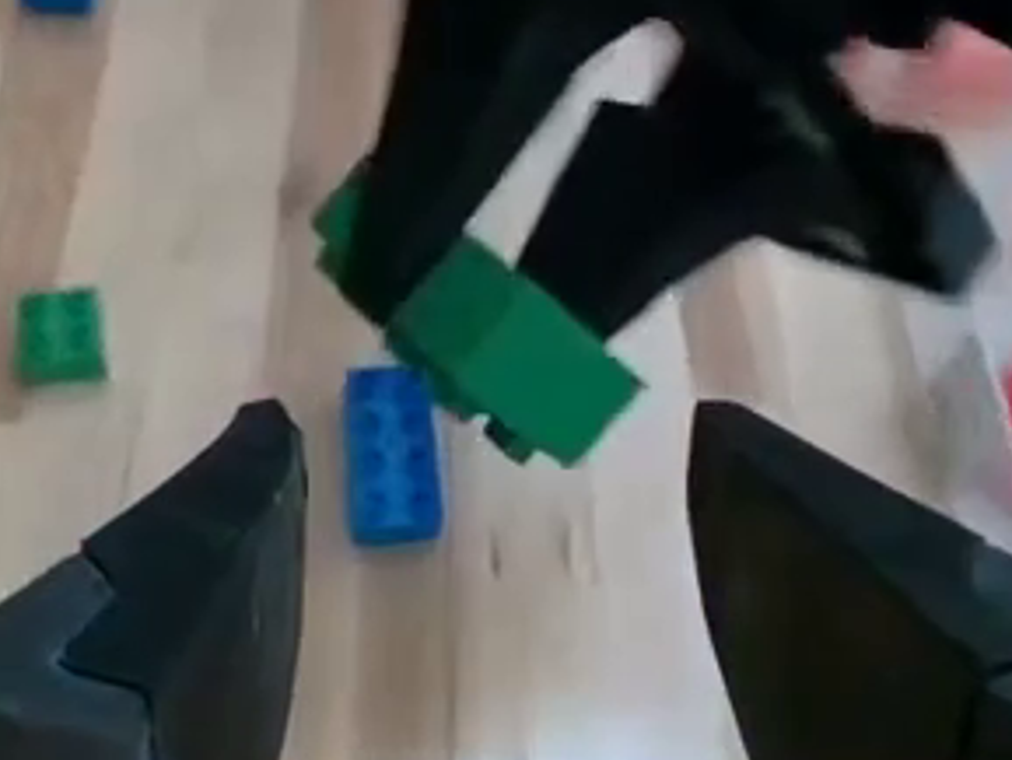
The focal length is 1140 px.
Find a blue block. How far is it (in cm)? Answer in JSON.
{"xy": [390, 436], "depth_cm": 42.0}
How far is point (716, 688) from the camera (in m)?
0.399
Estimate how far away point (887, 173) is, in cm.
22.1
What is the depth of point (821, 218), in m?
0.216
